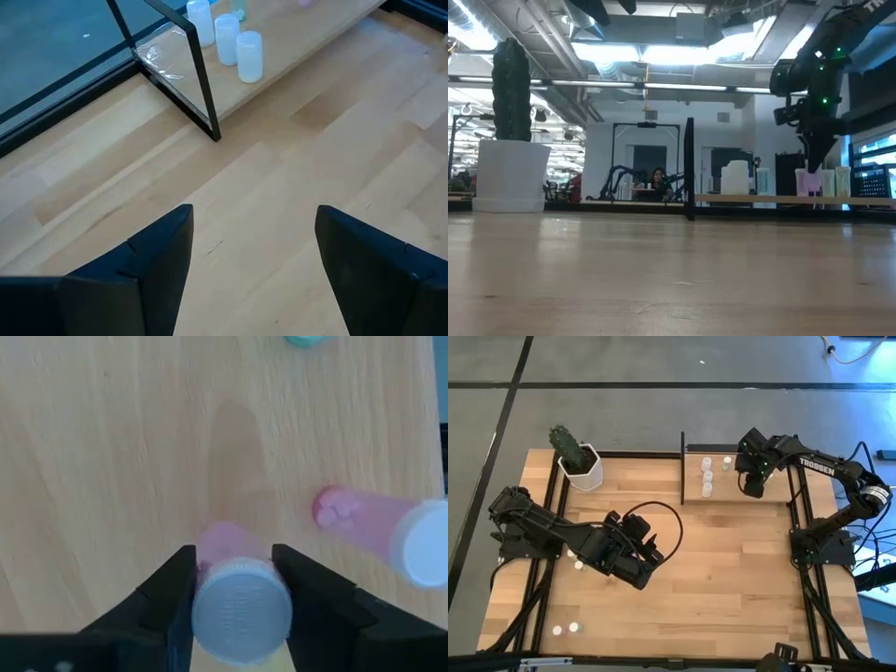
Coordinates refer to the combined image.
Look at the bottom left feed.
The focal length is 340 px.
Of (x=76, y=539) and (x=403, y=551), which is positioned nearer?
(x=403, y=551)

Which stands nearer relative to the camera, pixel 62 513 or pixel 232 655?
pixel 232 655

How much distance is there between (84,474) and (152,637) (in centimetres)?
9.6

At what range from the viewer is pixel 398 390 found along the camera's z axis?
0.16 meters

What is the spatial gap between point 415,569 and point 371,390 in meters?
0.09

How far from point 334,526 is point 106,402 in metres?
0.11

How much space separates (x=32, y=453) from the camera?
0.13m

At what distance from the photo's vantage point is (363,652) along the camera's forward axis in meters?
0.06

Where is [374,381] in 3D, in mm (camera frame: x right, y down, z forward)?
(66, -54, 155)

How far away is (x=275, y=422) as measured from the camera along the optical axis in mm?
148

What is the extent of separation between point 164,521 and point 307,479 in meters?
0.07

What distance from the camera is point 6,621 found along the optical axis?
0.18 meters

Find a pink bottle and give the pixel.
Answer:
(226, 546)

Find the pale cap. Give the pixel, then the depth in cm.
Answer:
(239, 615), 8.2 cm

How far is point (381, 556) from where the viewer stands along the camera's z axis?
0.11 metres

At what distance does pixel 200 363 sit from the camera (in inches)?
5.36

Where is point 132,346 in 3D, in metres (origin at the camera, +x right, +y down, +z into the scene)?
(-0.036, -0.061, 0.129)

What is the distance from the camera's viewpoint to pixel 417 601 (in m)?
0.18

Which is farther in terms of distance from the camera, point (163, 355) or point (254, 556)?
point (163, 355)
